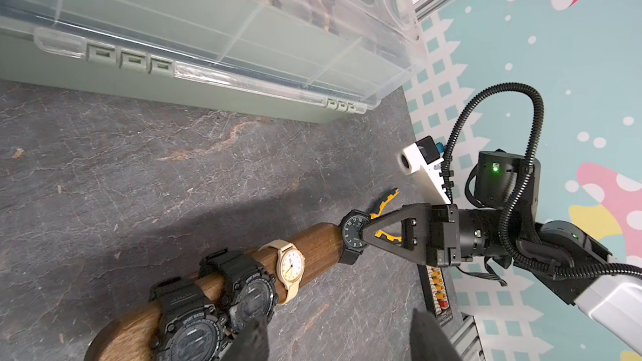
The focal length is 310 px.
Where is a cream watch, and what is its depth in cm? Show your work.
Location: (292, 261)
Edges: (277, 239), (297, 292)
Apparent size = sqrt((297 - 277)**2 + (292 - 239)**2) = 57 px
True size ~ 5.5 cm
Depth = focal length * true size / apparent size = 310 * 5.5 / 57 = 29.9 cm
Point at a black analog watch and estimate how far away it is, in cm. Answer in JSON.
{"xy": [357, 218], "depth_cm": 39.2}
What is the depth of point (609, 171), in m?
0.586
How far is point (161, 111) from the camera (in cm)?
35.4
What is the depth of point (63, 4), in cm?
19.2
